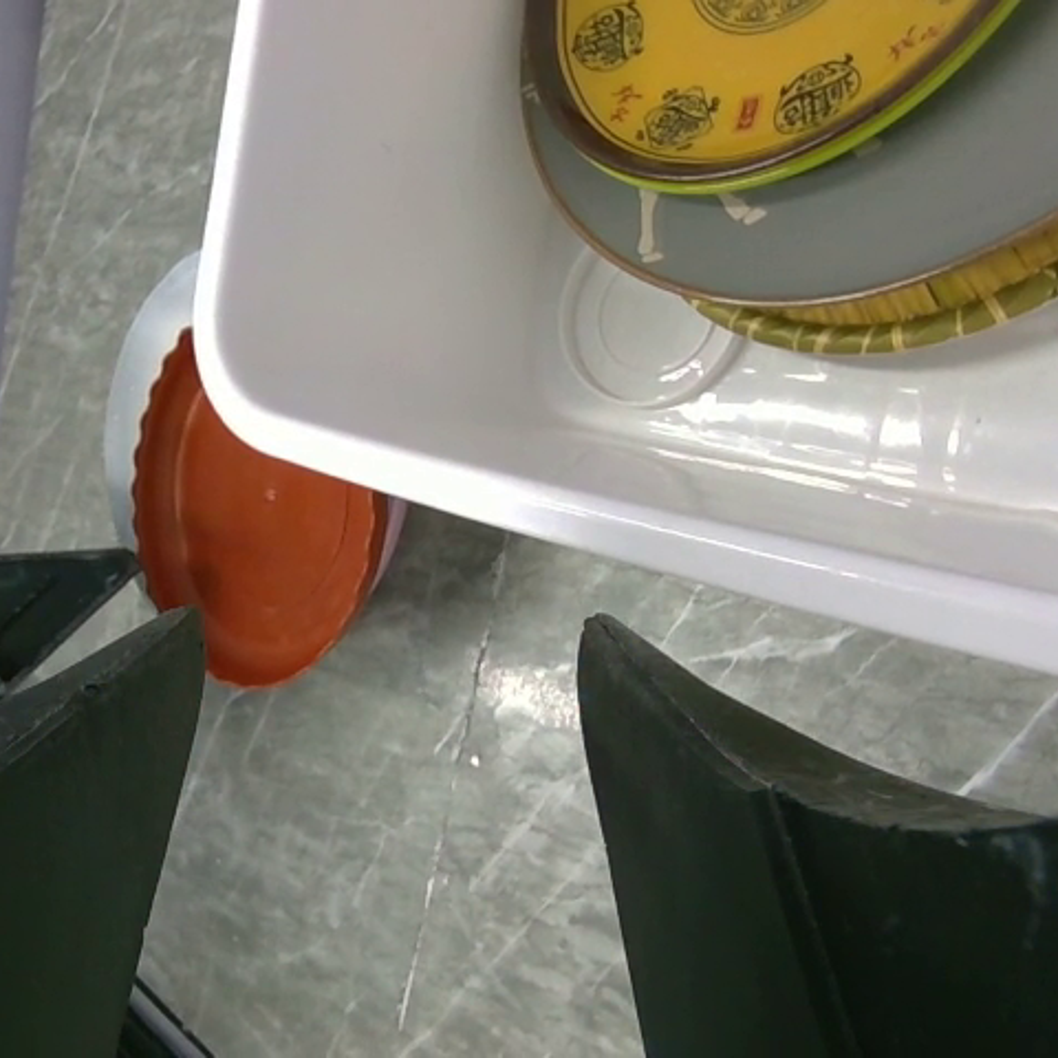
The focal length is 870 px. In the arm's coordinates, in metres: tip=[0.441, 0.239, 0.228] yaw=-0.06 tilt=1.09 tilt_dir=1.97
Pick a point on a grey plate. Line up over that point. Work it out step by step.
Grey plate: pixel (999, 153)
Where the gripper would land: (788, 597)
Error right in the picture ≈ 0.076 m
Error up in the picture ≈ 0.109 m
Picture right, in the arm's axes = (cos(yaw), sin(yaw)) = (cos(-0.06), sin(-0.06)) = (0.998, -0.060)
Picture up, in the arm's axes = (-sin(yaw), cos(yaw)) = (0.060, 0.998)
Move = error right × picture right + error up × picture up = 0.076 × (0.998, -0.060) + 0.109 × (0.060, 0.998) = (0.082, 0.104) m
Goal = tip + move = (0.441, 0.239) + (0.082, 0.104) = (0.523, 0.343) m
Distance to move = √(0.082² + 0.104²) = 0.132 m
Lined up before moving (within 0.02 m)? 0.132 ≥ 0.02, so no
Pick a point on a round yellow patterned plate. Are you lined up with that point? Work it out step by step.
Round yellow patterned plate: pixel (695, 98)
Where the gripper would land: (788, 597)
Error right in the picture ≈ 0.001 m
Error up in the picture ≈ 0.150 m
Picture right, in the arm's axes = (cos(yaw), sin(yaw)) = (cos(-0.06), sin(-0.06)) = (0.998, -0.060)
Picture up, in the arm's axes = (-sin(yaw), cos(yaw)) = (0.060, 0.998)
Move = error right × picture right + error up × picture up = 0.001 × (0.998, -0.060) + 0.150 × (0.060, 0.998) = (0.010, 0.150) m
Goal = tip + move = (0.441, 0.239) + (0.010, 0.150) = (0.451, 0.389) m
Distance to move = √(0.010² + 0.150²) = 0.150 m
Lined up (within 0.02 m)? 0.150 ≥ 0.02, so no
